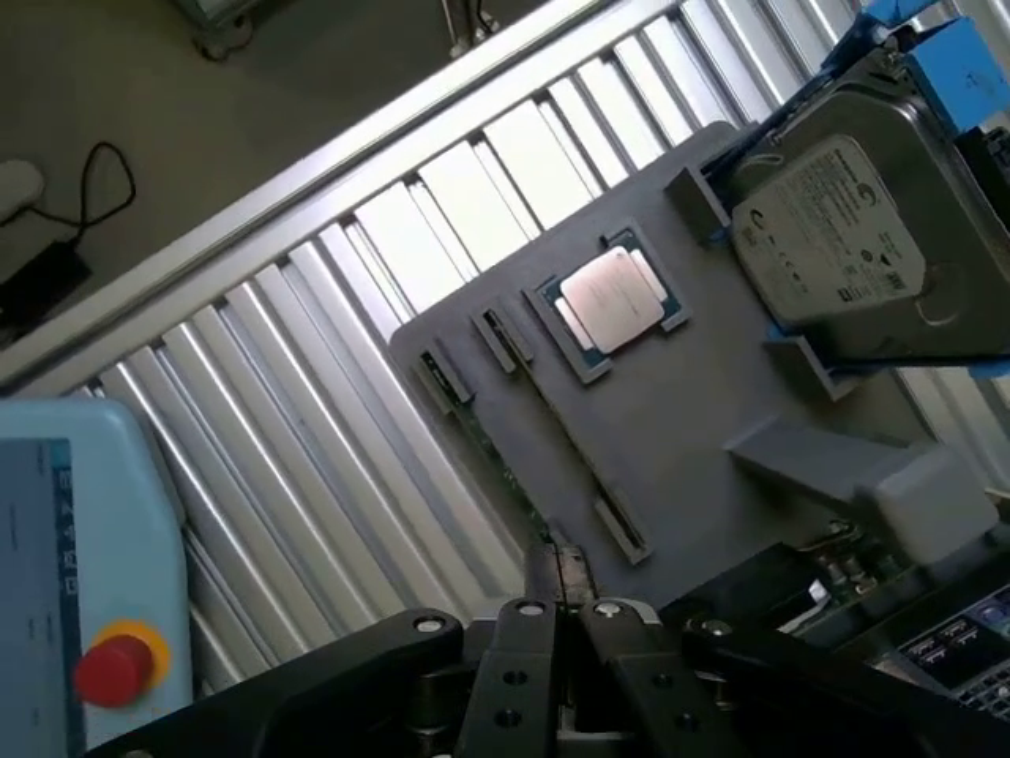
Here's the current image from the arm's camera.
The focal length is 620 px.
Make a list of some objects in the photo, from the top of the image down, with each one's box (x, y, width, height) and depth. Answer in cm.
silver CPU processor: [723, 47, 287, 316]; 20.9 cm
gray plastic tray: [391, 123, 532, 483]; 31.8 cm
black power adapter: [0, 240, 92, 100]; 119.4 cm

